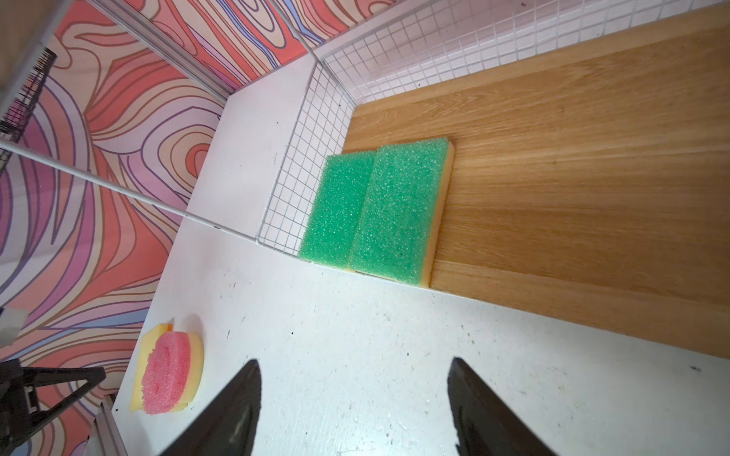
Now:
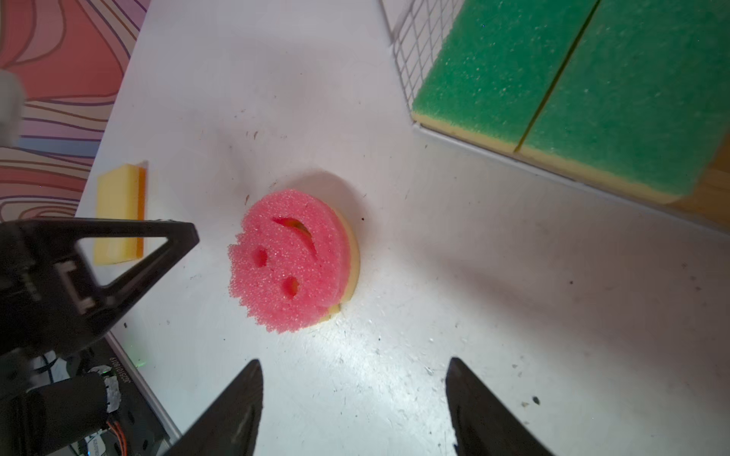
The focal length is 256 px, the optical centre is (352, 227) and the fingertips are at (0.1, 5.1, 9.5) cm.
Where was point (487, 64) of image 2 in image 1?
[327, 226]
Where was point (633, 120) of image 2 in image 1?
[388, 245]
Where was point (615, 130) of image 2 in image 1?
[382, 253]
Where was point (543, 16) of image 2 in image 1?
[347, 197]
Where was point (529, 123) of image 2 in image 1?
[347, 256]
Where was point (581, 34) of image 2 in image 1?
[362, 203]
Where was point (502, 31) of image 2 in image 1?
[331, 208]
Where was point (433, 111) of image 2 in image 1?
[308, 256]
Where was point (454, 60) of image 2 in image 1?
[313, 226]
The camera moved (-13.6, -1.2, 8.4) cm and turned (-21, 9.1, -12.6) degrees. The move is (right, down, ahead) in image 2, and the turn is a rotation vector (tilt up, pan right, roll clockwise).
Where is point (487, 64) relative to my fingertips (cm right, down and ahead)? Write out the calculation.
Same point in image 1: (327, 226)
Lens distortion: small
Without the rotation = (327, 226) rotated by (21, -9.1, 12.6) degrees = (293, 116)
Parallax in x = 293 - 487 = -194 px
Pixels from centre = 293 - 352 = -59 px
Depth = (focal length * move right - pixels from centre * move ahead) / parallax = (256 * (-13.6) - (-59) * 8.4) / (-194) = (-3481.6 - (-495.6)) / (-194) = -2986 / (-194) = 15.4 cm
Right of the camera ~ 8.1 cm
Down from the camera ~ -9.2 cm
From the fingertips = (right, down, depth) - fingertips = (8.1, -9.2, 15.4) - (0.1, 5.1, 9.5) = (8.0, -14.3, 5.9) cm
Would closing now pinch that exact spot? no
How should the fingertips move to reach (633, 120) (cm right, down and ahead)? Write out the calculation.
Same point in image 1: (388, 245)
Lens distortion: small
Without the rotation = (388, 245) rotated by (21, -9.1, 12.6) degrees = (353, 153)
Parallax in x = 353 - 633 = -280 px
Pixels from centre = 353 - 352 = 1 px
Depth = (focal length * move right - pixels from centre * move ahead) / parallax = (256 * (-13.6) - 1 * 8.4) / (-280) = (-3481.6 - 8.4) / (-280) = -3490 / (-280) = 12.5 cm
Right of the camera ~ 13.8 cm
Down from the camera ~ -4.9 cm
From the fingertips = (right, down, depth) - fingertips = (13.8, -4.9, 12.5) - (0.1, 5.1, 9.5) = (13.7, -10.0, 3.0) cm
Would closing now pinch that exact spot? no
